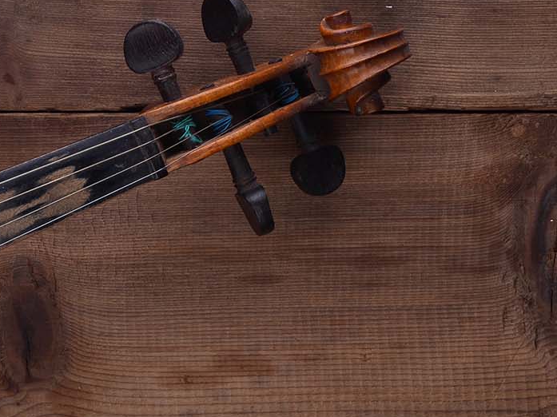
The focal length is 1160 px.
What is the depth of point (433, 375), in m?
0.484
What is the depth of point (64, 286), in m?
0.479
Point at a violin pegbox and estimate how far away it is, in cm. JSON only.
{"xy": [260, 95], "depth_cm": 42.7}
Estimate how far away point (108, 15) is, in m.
0.473
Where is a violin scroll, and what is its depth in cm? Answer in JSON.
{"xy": [358, 61], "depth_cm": 40.9}
